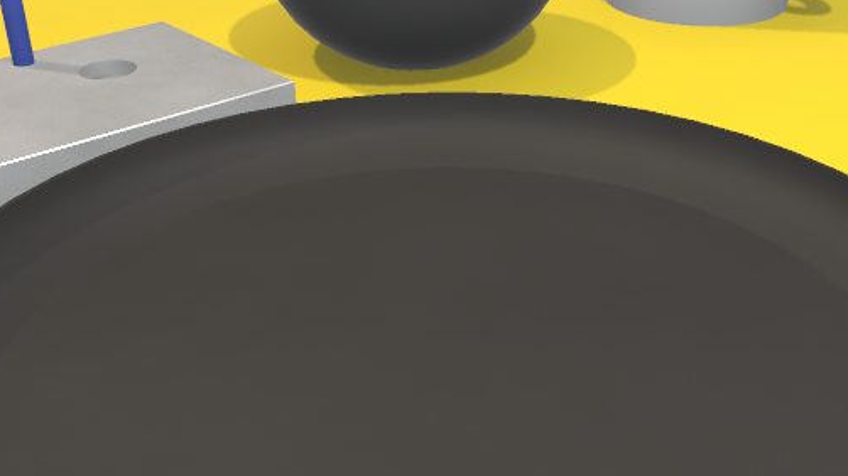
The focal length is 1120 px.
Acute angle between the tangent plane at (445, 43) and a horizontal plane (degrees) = 51
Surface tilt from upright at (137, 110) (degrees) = 90
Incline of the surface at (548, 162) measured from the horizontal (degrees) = 24
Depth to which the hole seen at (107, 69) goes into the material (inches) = 0.2
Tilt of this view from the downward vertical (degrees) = 62
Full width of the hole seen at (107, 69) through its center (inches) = 0.8
